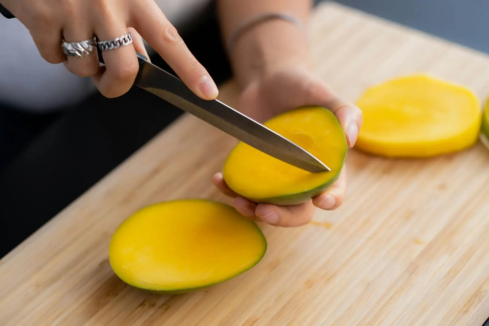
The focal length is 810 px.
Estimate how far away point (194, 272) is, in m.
0.504
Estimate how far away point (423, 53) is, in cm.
69.6
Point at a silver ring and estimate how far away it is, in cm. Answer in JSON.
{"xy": [115, 42], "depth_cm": 45.9}
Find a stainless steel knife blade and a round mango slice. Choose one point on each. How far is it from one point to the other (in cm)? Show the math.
Stainless steel knife blade: at (225, 119), depth ≈ 49.5 cm
Round mango slice: at (418, 117), depth ≈ 61.5 cm
Gap in the image plane ≈ 14.5 cm
Depth gap = 61.5 - 49.5 = 12.0 cm
Distance = √(gap in the image plane² + depth gap²) = √(14.5² + 12.0²) = 18.8 cm
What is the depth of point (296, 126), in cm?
54.6
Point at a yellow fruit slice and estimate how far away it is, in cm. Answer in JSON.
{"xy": [185, 246], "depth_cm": 52.0}
